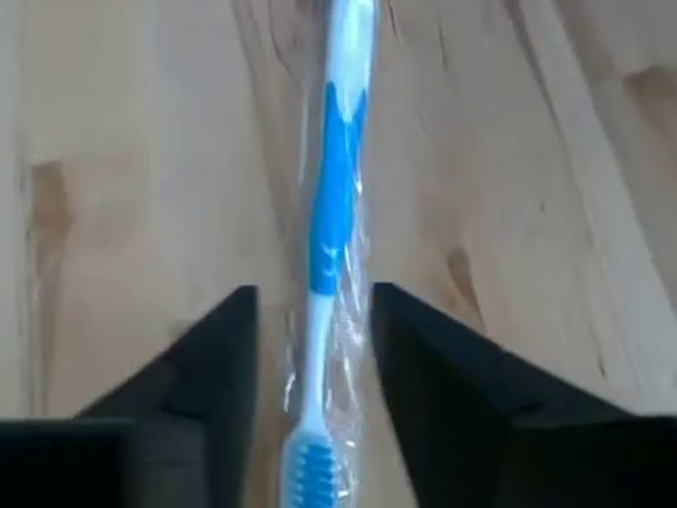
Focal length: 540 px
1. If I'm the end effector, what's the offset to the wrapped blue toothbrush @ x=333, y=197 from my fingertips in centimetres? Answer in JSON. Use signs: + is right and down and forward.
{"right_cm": 0.6, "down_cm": -0.7, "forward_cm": 4.5}
